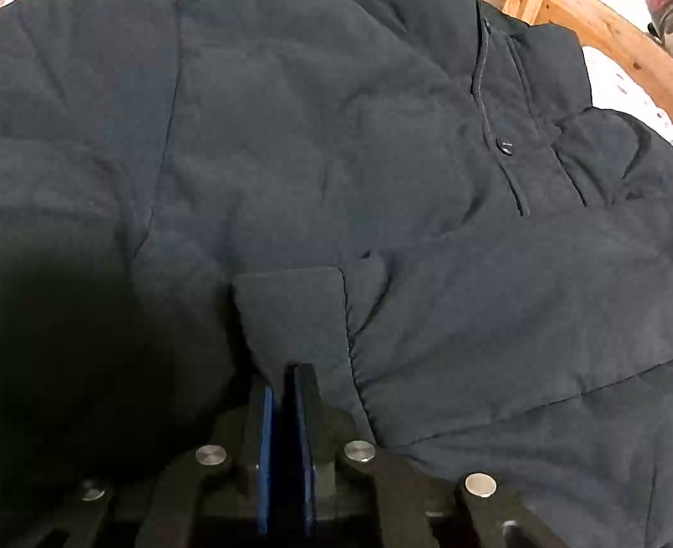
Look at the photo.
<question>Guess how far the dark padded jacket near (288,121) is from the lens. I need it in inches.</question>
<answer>Approximately 6.1 in</answer>
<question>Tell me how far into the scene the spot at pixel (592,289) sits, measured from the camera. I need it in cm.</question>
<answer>Approximately 15.5 cm</answer>
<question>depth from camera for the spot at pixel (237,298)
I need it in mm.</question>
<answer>Approximately 119 mm</answer>
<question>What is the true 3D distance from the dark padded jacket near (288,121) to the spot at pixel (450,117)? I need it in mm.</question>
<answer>Approximately 97 mm</answer>
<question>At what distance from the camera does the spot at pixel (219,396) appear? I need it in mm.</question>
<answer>Approximately 113 mm</answer>
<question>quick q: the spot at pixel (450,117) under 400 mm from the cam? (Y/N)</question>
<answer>Y</answer>
